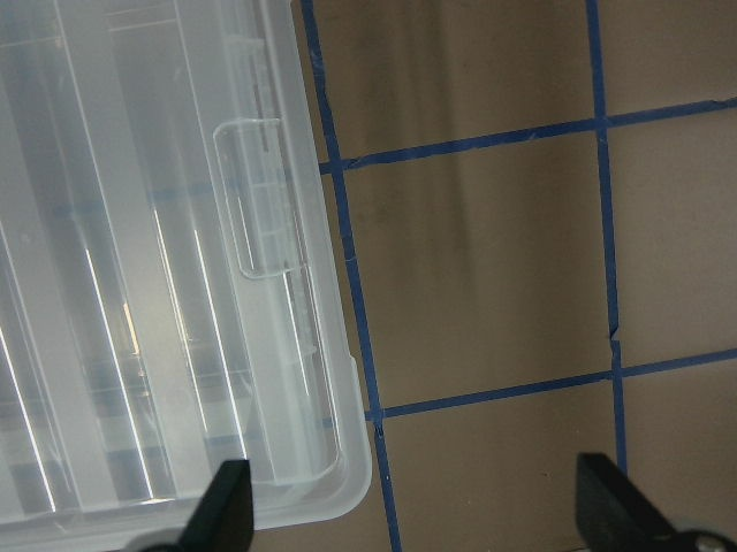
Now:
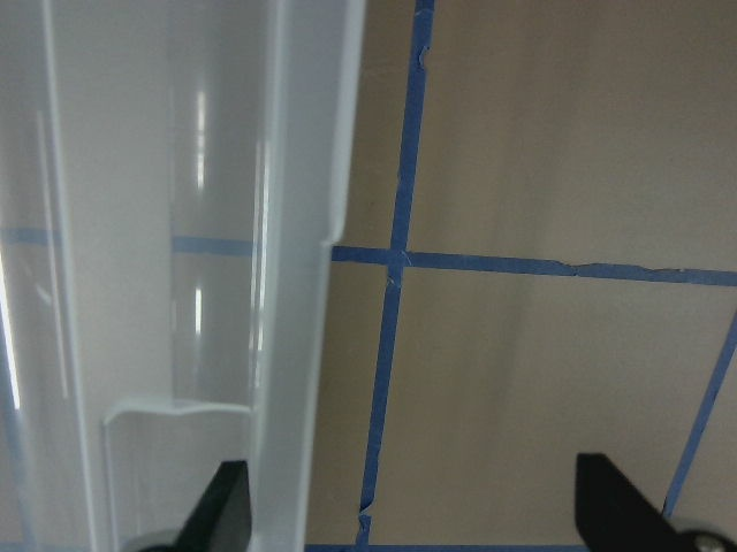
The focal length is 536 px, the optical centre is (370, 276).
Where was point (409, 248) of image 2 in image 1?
[607, 114]
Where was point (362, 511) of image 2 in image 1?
[611, 337]
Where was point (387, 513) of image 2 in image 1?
[631, 336]
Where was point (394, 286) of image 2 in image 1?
[603, 144]
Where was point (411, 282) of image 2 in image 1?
[616, 138]
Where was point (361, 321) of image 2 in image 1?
[584, 176]
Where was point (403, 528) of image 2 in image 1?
[646, 347]
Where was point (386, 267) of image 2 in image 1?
[594, 131]
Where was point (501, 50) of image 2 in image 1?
out of view
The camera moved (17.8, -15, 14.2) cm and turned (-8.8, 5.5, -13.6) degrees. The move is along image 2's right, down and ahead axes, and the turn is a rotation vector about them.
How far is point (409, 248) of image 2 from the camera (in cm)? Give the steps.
Match in image 1: (607, 114)
Lens distortion: small
With the camera's turn undone = (607, 114) rotated by (8.8, -5.5, 13.6) degrees = (599, 85)
Parallax in x = 599 − 409 = 190 px
Pixels from centre = 599 − 370 = 229 px
Depth = (focal length × move right − pixels from centre × move ahead) ÷ parallax = (536 × 17.8 − 229 × 14.2) ÷ 190 = (9540.8 − 3251.8) ÷ 190 = 6289 ÷ 190 = 33.1 cm
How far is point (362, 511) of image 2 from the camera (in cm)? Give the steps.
Match in image 1: (611, 337)
Lens distortion: small
With the camera's turn undone = (611, 337) rotated by (8.8, -5.5, 13.6) degrees = (539, 301)
Parallax in y = 301 − 511 = -210 px
Pixels from centre = 301 − 276 = 25 px
Depth = (focal length × move down − pixels from centre × move ahead) ÷ parallax = (536 × (-15) − 25 × 14.2) ÷ (-210) = (-8040 − 355) ÷ (-210) = -8395 ÷ (-210) = 40.0 cm
